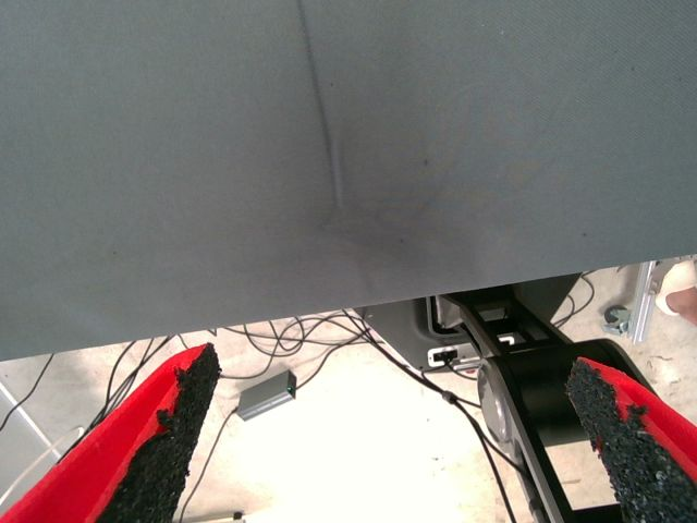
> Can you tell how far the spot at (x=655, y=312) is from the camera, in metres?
1.427
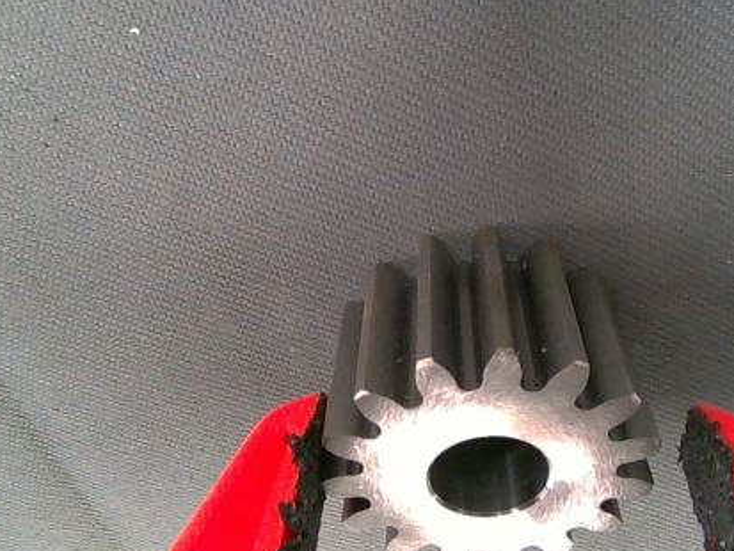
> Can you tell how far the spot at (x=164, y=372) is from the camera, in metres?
0.111
